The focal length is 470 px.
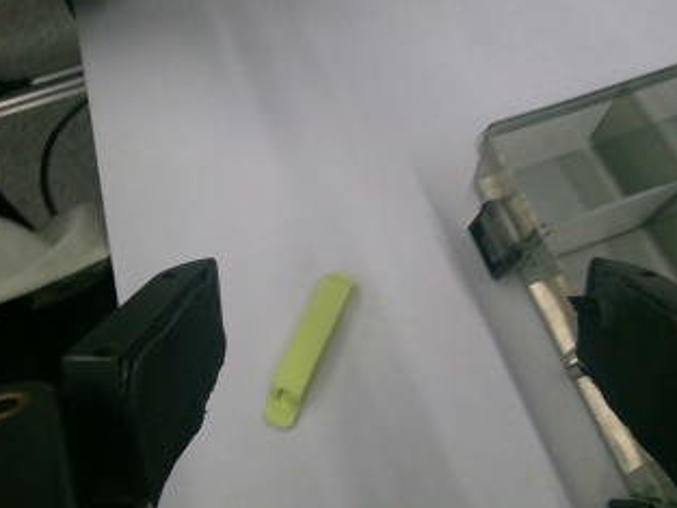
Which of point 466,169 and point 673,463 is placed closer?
point 673,463

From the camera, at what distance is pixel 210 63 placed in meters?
0.268

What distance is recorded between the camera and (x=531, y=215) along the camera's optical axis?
6.66 inches

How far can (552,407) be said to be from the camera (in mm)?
183

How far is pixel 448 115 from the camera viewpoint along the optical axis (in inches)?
9.43

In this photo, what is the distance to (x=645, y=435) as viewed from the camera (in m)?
0.075

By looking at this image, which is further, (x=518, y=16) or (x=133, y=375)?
(x=518, y=16)

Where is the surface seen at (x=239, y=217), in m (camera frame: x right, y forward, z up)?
(-0.048, 0.229, 0.018)

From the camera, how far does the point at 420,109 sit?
243 mm

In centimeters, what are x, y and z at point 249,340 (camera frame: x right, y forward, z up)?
(-3.8, 20.6, -3.8)

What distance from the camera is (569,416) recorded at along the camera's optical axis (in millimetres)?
181

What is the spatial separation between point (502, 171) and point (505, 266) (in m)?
0.039

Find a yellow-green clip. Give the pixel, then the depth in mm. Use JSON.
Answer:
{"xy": [310, 351], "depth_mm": 193}

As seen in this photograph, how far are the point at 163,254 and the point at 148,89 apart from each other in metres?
0.102

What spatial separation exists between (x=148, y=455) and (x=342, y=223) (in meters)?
0.164

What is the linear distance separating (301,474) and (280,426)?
20 mm

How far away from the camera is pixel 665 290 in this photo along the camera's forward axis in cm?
7.6

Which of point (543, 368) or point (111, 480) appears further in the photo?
point (543, 368)
